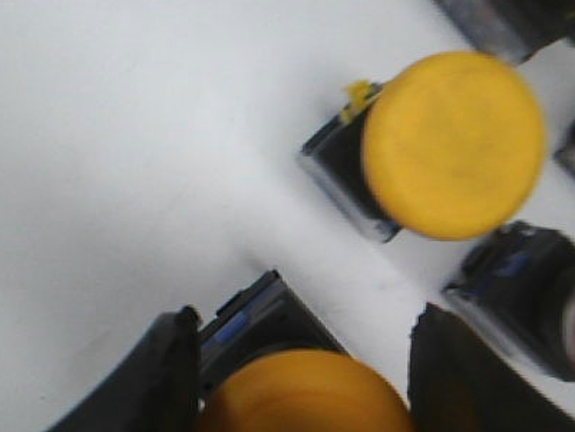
Would cropping away the left half of this picture keep the yellow button seen at column 453, row 135 in view?
Yes.
Were the yellow button seen at column 453, row 135 exchanged with an item placed at the very middle of the picture, in which direction, left or right, would the yellow button seen at column 453, row 135 be carried?
Left.
